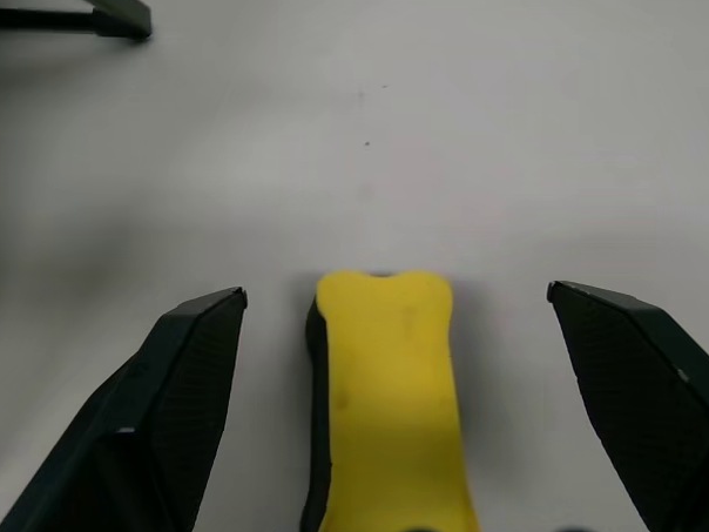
**Question:** what depth is the spot at pixel (179, 363) at
Give it in cm. Tell me briefly.
**Answer:** About 6.8 centimeters.

**Question:** Am I right that the spot at pixel (200, 317) is closer to the camera than the spot at pixel (318, 382), or not? Answer yes or no.
**Answer:** yes

**Question:** Determine whether the spot at pixel (329, 405) or the spot at pixel (477, 344) is closer to the camera. Tell me briefly.
**Answer:** Should be the spot at pixel (329, 405).

**Question:** Work out how far the spot at pixel (236, 332) is from the camera's viewpoint. Give it in cm. Tell me briefly.
**Answer:** Around 9.8 centimeters.

**Question:** Estimate depth: the spot at pixel (317, 495). Give it in cm. Tell me briefly.
**Answer:** The spot at pixel (317, 495) sits about 10.4 centimeters away.

**Question:** What is the distance between the spot at pixel (318, 382) and the spot at pixel (329, 405), measured point to point, in cm? Tell me briefly.
**Answer:** ~1.1 centimeters

